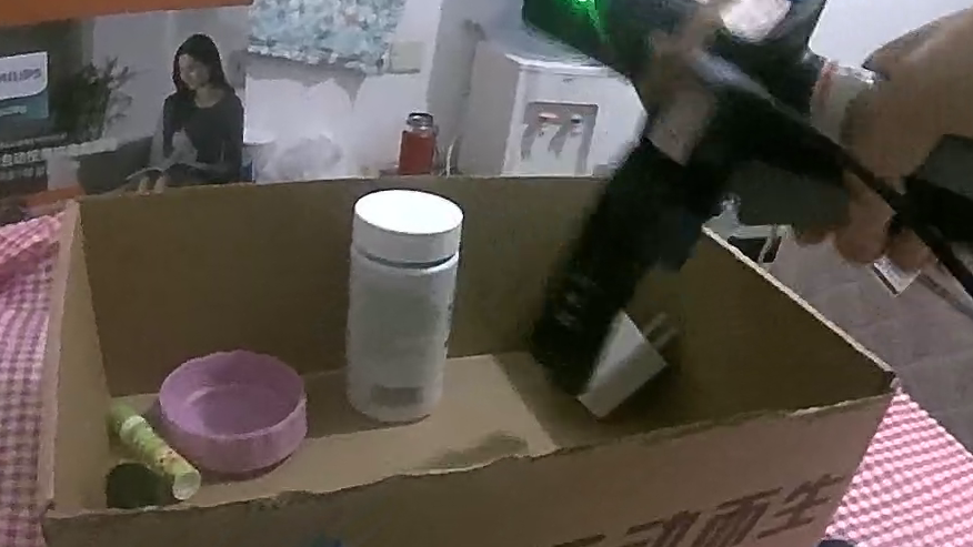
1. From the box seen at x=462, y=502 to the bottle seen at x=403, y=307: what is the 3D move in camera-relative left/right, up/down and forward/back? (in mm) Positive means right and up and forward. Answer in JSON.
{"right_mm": -48, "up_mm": 66, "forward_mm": 144}
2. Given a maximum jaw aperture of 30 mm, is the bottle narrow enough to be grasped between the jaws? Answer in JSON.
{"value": false}
